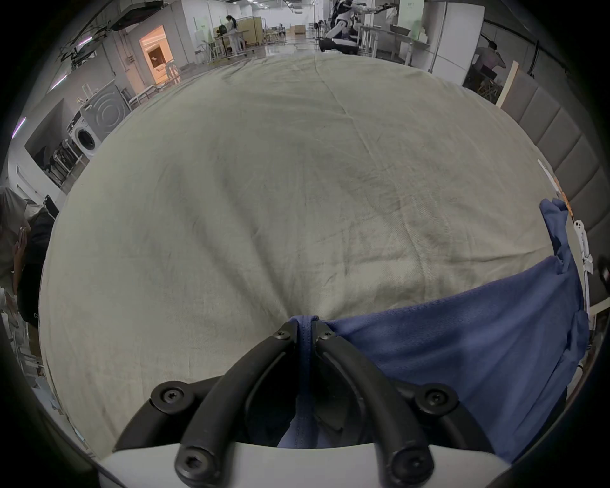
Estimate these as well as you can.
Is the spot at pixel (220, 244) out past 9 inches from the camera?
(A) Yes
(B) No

B

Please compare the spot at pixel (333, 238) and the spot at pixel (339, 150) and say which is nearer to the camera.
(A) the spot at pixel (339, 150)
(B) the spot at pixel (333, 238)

B

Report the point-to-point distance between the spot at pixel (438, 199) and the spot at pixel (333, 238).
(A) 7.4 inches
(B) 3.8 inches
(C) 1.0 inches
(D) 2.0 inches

B

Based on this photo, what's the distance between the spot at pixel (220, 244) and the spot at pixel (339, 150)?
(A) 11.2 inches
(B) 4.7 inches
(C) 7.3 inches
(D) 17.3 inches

B

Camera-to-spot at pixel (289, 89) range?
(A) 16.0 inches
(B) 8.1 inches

B

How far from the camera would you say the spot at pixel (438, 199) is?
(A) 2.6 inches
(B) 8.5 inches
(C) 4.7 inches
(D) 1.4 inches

C

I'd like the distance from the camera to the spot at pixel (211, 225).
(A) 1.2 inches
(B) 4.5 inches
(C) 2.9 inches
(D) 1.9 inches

B

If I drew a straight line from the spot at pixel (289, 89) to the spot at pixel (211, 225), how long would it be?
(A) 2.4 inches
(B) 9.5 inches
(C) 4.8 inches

B

